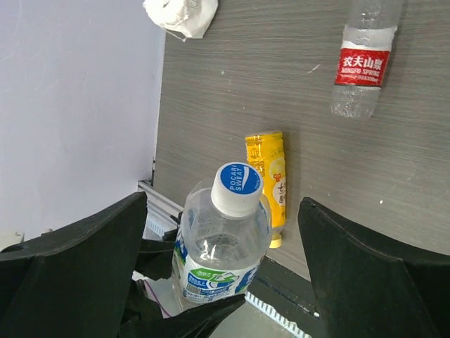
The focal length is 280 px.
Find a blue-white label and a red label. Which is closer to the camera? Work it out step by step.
Blue-white label: at (241, 179), depth ≈ 16.7 cm
Red label: at (361, 67), depth ≈ 35.9 cm
Comparison: 16.7 < 35.9
Closer to the camera: blue-white label
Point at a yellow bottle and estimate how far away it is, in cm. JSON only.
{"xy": [264, 146], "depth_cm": 47.0}
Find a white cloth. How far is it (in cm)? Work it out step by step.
Location: (186, 17)
Opposite edges: (151, 19), (211, 19)
Apparent size = 211 − 151 = 60 px
Real size ≈ 12.6 cm
Depth = focal length × real size / apparent size = 280 × 12.6 / 60 = 58.8 cm
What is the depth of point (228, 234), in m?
0.173
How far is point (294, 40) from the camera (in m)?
0.479
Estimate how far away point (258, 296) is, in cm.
59.6
